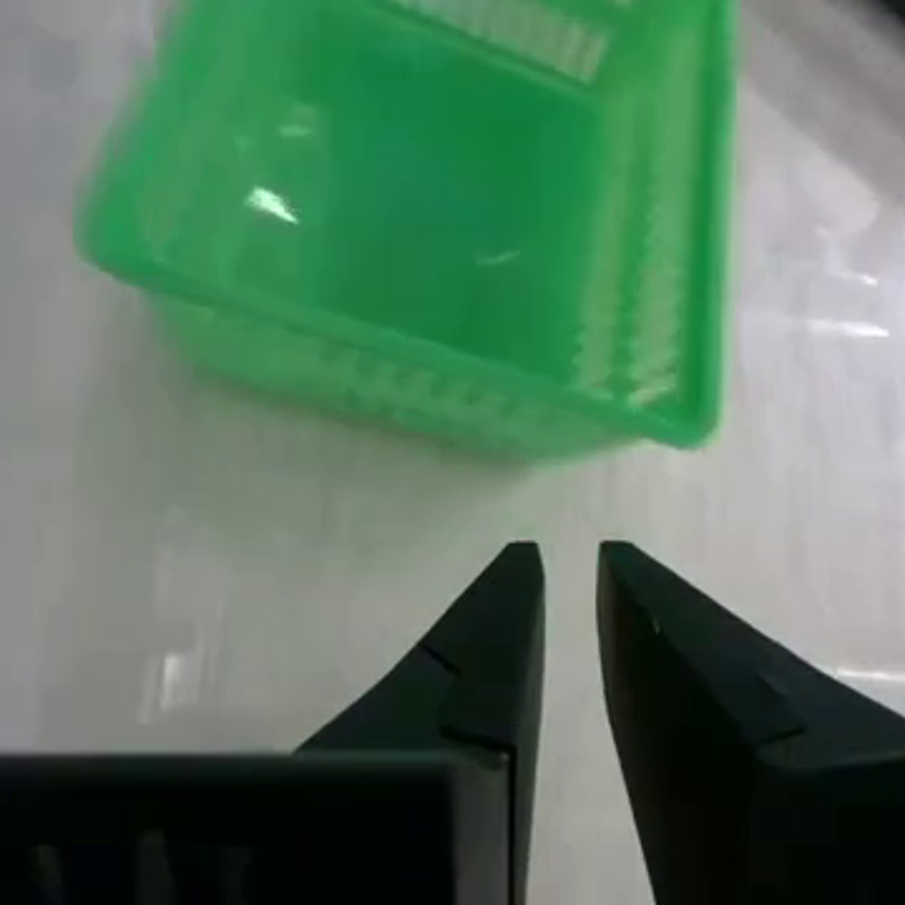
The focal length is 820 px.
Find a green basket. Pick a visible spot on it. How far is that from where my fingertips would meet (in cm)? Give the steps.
Where the fingertips would meet: at (594, 592), depth ≈ 10.9 cm
Green basket: at (441, 214), depth ≈ 22.5 cm
Ahead = object depth - fingertip depth = 22.5 - 10.9 = 11.6 cm
Right of the fingertips ≈ -3.1 cm
Down from the fingertips ≈ -8.4 cm
Distance = √(ahead² + right² + down²) = √(11.6² + (-3.1)² + (-8.4)²) = 14.7 cm
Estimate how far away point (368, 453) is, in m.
0.194
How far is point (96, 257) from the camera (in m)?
0.133
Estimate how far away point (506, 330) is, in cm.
21.9
